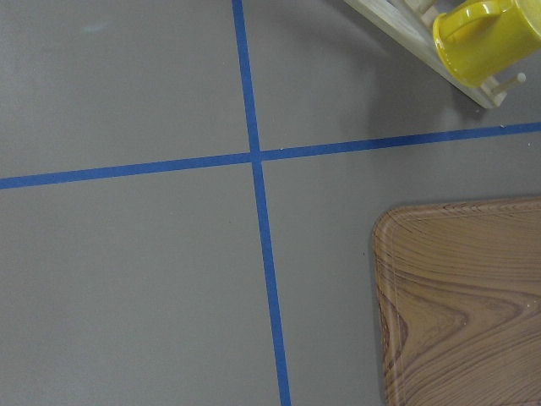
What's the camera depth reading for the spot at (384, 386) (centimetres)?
Roughly 39.1 centimetres
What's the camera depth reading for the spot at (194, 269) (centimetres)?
Roughly 37.8 centimetres
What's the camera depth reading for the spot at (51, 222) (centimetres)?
Roughly 36.7 centimetres
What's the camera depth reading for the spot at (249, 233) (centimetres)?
Roughly 38.4 centimetres
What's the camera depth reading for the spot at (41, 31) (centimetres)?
Roughly 37.1 centimetres
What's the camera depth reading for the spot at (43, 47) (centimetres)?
Roughly 37.1 centimetres
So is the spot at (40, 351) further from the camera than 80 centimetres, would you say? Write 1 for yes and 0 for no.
0
